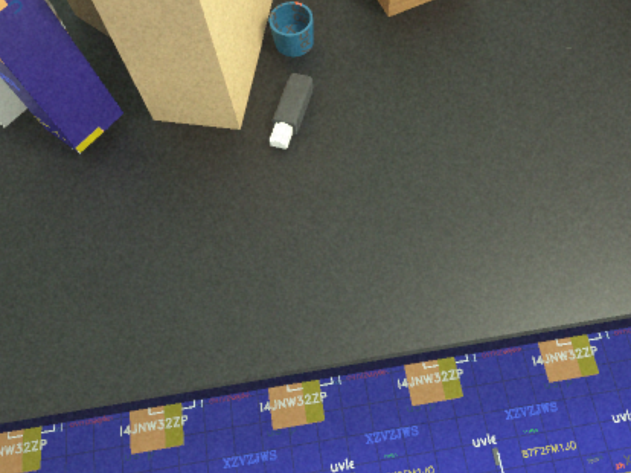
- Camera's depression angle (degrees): 65
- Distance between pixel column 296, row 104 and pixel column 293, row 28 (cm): 7.8
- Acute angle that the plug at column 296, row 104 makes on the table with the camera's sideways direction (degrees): 73
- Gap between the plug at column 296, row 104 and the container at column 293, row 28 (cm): 2.4
